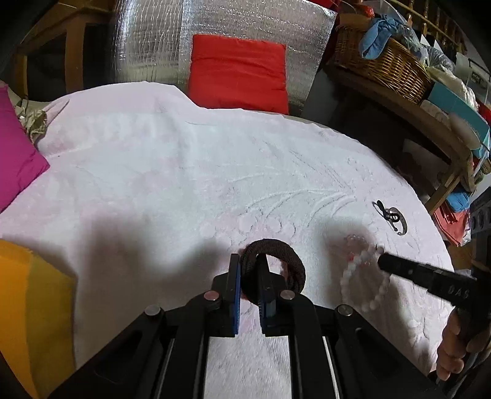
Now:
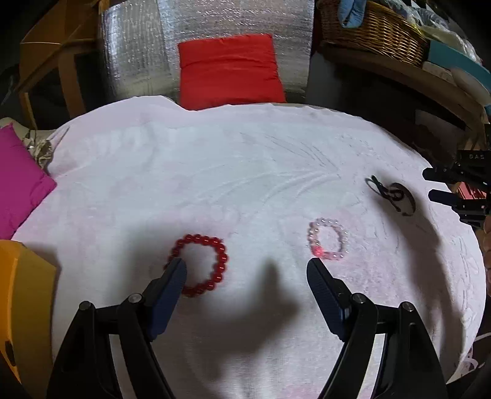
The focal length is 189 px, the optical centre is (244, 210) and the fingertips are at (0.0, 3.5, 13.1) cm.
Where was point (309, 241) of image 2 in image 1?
[347, 254]
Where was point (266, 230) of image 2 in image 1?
[316, 243]
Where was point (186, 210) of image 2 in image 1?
[243, 219]
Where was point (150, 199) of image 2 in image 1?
[193, 201]
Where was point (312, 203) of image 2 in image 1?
[345, 221]
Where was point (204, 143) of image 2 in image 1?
[234, 147]
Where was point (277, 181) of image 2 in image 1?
[315, 198]
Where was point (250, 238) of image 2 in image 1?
[307, 250]
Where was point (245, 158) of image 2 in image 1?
[280, 171]
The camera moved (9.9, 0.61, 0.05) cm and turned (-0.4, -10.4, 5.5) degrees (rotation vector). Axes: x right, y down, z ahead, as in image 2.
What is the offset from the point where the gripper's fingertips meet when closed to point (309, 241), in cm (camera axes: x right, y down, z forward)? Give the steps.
Match in image 1: (347, 254)
Lens distortion: too large to triangulate
Depth by eye ≈ 17.3 cm
Right of the camera ≈ 6.3 cm
Down from the camera ≈ 3.0 cm
From the fingertips = (right, down, depth) − fingertips = (6.3, 3.0, 17.3) − (0.0, 3.5, 13.1) = (6.3, -0.5, 4.2) cm
Between the fingers? no
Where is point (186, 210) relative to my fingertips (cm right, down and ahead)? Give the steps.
Match in image 1: (243, 219)
Lens distortion: small
Corrected for the turn = (243, 219) rotated by (0.4, 10.4, -5.5) degrees = (278, 216)
Parallax in x = 278 − 186 = 92 px
Pixels from centre = 278 − 244 = 34 px
Depth = (focal length × move right − pixels from centre × move ahead) ÷ parallax = (189 × 9.9 − 34 × 0.05) ÷ 92 = (1871.1 − 1.7) ÷ 92 = 1869.4 ÷ 92 = 20.3 cm
Right of the camera ≈ -6.5 cm
Down from the camera ≈ 0.0 cm
From the fingertips = (right, down, depth) − fingertips = (-6.5, 0.0, 20.3) − (0.0, 3.5, 13.1) = (-6.5, -3.5, 7.2) cm
Between the fingers? no
